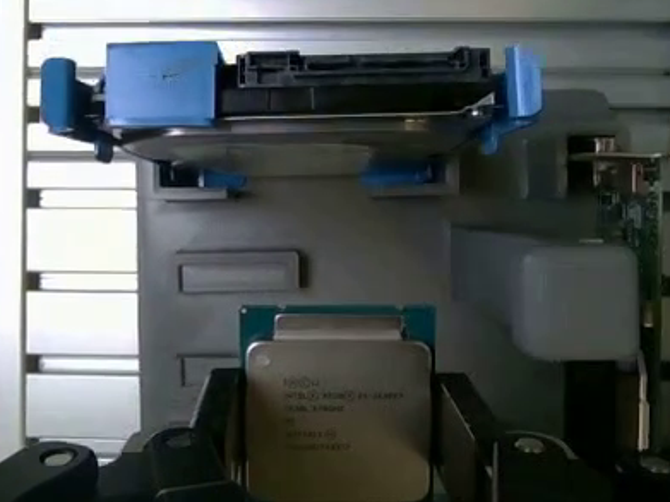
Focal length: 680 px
Query: How far does the cpu near x=338, y=424 lie from the point of view of this shot? Use a full sentence.
Result: Along the camera's viewing axis, the cpu near x=338, y=424 is 14.1 centimeters out.
Query: Tell me how far into the scene the gray holder near x=319, y=223 sits, measured from the camera. Use a full sentence.
Result: From the viewpoint of this photo, the gray holder near x=319, y=223 is 30.3 centimeters away.
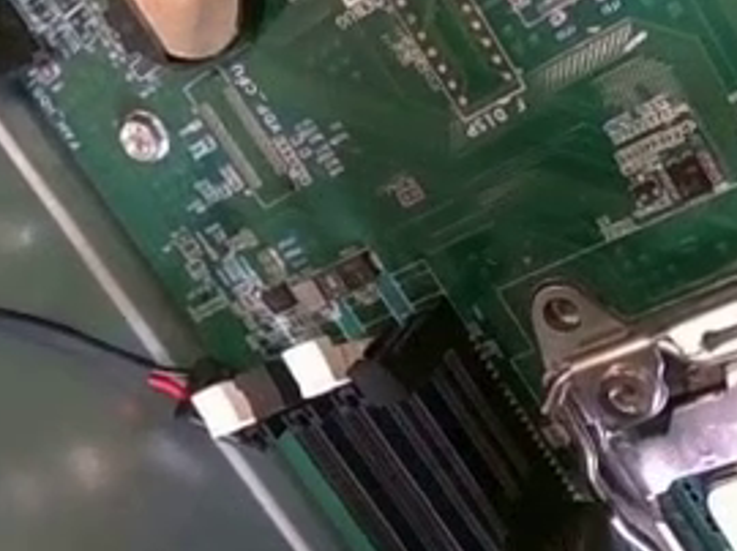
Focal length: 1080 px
Query: How far does the surface at x=75, y=279 lie from the point of view of this shot? Use a full sentence.
Result: Along the camera's viewing axis, the surface at x=75, y=279 is 17.7 centimeters out.
Query: Tell me how far into the scene the surface at x=590, y=9 sits, measured from the camera. Use a full sentence.
Result: From the viewpoint of this photo, the surface at x=590, y=9 is 13.1 centimeters away.
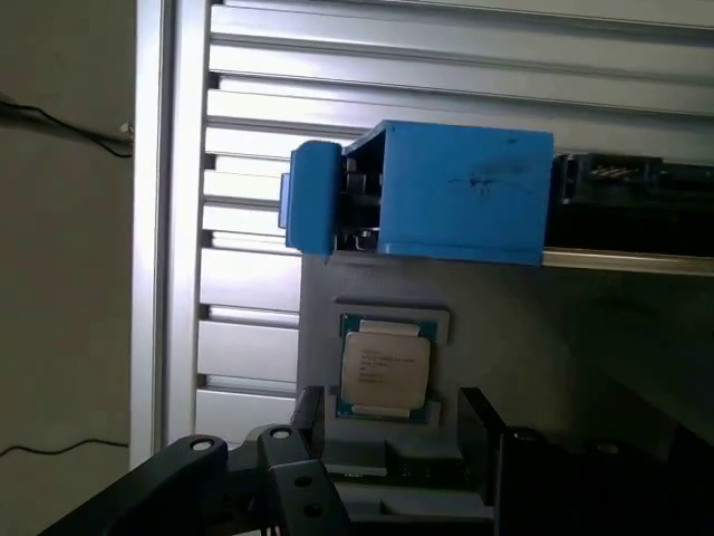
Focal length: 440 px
Query: How far does the cpu near x=384, y=369 lie from the point of view of this shot? Use a full sentence.
Result: Along the camera's viewing axis, the cpu near x=384, y=369 is 21.2 centimeters out.
Query: Tell me how far into the scene the surface at x=582, y=304 sits, measured from the camera. Use a full sentence.
Result: From the viewpoint of this photo, the surface at x=582, y=304 is 22.0 centimeters away.
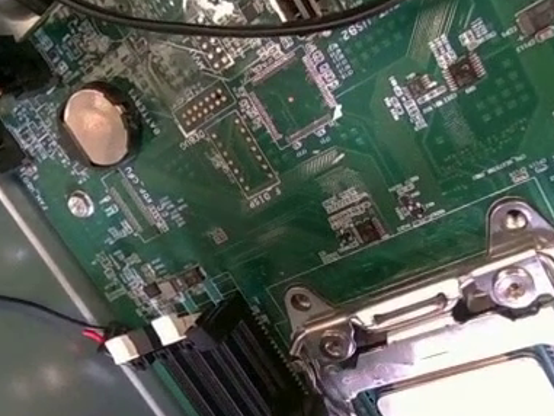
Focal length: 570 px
Query: How far does the CPU socket near x=518, y=380 lie from the point of view of this shot? Use a full sentence.
Result: Along the camera's viewing axis, the CPU socket near x=518, y=380 is 13.0 centimeters out.
Query: Tell me how far into the scene the coin cell battery near x=98, y=122 sits, measured from the camera. Use a full sentence.
Result: From the viewpoint of this photo, the coin cell battery near x=98, y=122 is 14.8 centimeters away.
